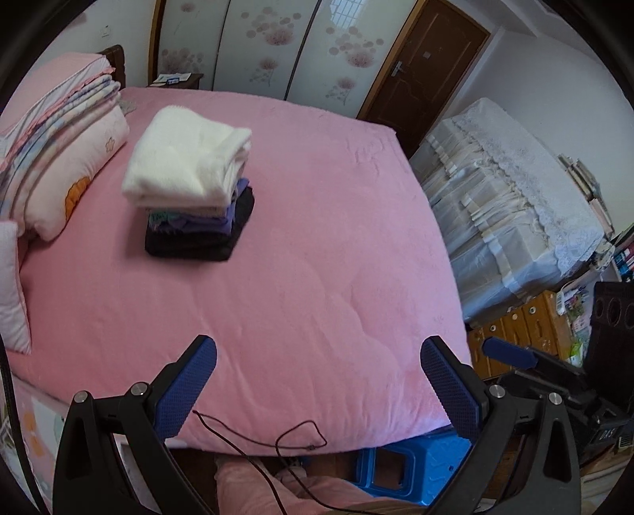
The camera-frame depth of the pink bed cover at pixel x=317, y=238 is 77.1 centimetres.
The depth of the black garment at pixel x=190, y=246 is 58.0 centimetres.
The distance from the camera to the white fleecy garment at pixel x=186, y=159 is 45.5 centimetres.
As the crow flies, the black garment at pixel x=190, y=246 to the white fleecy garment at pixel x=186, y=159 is 23.0 centimetres.
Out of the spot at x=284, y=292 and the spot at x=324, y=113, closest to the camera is the spot at x=284, y=292.
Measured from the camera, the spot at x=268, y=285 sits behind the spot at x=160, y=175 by 22.4 centimetres.
